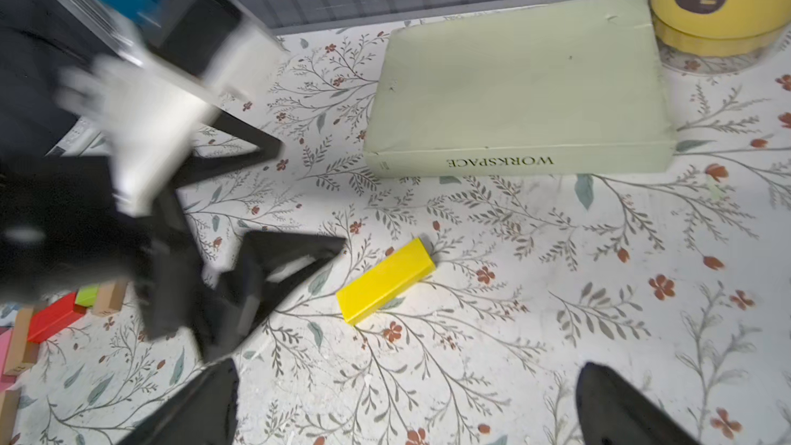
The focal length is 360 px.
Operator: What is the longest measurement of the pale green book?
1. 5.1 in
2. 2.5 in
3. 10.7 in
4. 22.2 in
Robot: 3
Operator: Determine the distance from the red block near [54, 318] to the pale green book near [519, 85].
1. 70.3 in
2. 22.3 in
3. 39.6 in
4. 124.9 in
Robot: 2
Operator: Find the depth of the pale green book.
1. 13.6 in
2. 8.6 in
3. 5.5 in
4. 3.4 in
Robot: 1
